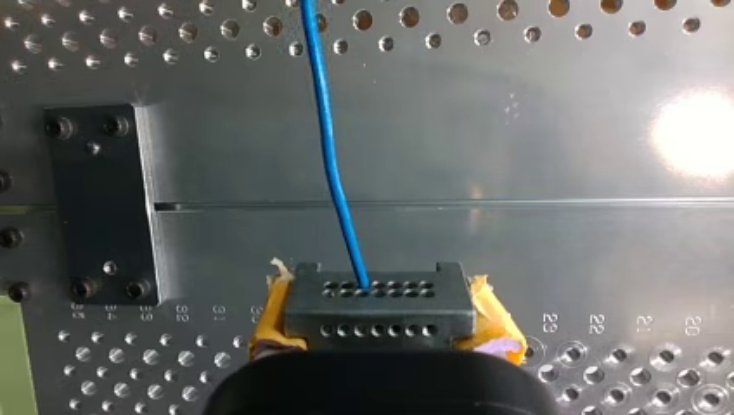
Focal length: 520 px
I want to know how far the black plate at column 103, row 203 is from the camera. No need to be exact. Answer: In camera coordinates, the black plate at column 103, row 203 has a depth of 26 cm.
Longest visible extent of the black plate at column 103, row 203? No need to be exact. Answer: The object referred to as the black plate at column 103, row 203 is roughly 10 cm long.
